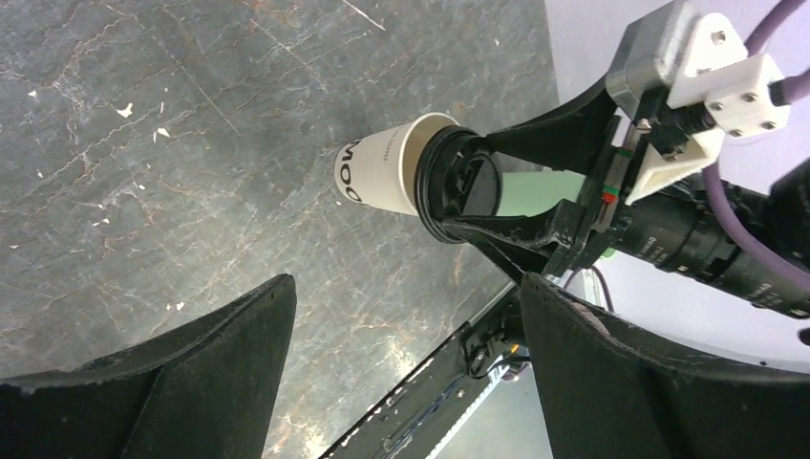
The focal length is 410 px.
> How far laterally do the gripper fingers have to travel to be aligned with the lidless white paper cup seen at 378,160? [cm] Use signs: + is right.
-2.3
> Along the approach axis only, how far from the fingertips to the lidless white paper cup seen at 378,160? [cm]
17.4
